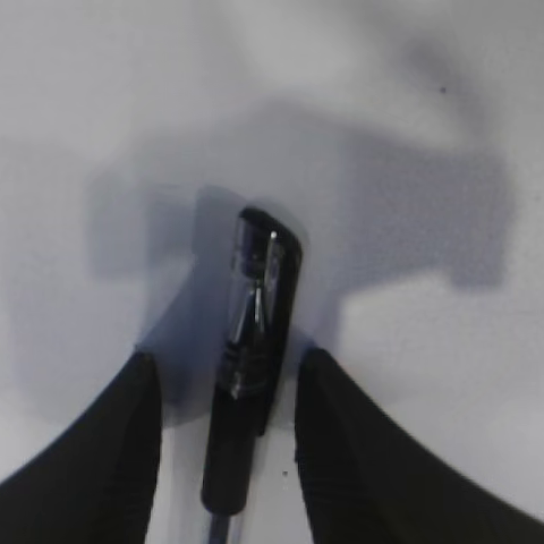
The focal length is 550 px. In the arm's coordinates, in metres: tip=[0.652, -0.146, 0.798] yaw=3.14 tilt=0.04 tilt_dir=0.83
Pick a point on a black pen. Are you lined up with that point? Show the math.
Black pen: pixel (256, 307)
Going straight down, the gripper lands at: (224, 368)
Offset right in the image ≈ 0.006 m
Offset up in the image ≈ 0.019 m
Image right, in the arm's axes = (cos(yaw), sin(yaw)) = (cos(3.14), sin(3.14)) = (-1.000, 0.002)
Image up, in the arm's axes = (-sin(yaw), cos(yaw)) = (-0.002, -1.000)
Move = offset right × image right + offset up × image up = 0.006 × (-1.000, 0.002) + 0.019 × (-0.002, -1.000) = (-0.006, -0.019) m
Target = tip + move = (0.652, -0.146) + (-0.006, -0.019) = (0.646, -0.165) m
Length of the move = √((-0.006)² + (-0.019)²) = 0.01992 m
Lined up (within 0.02 m)? 0.01992 < 0.02, so yes
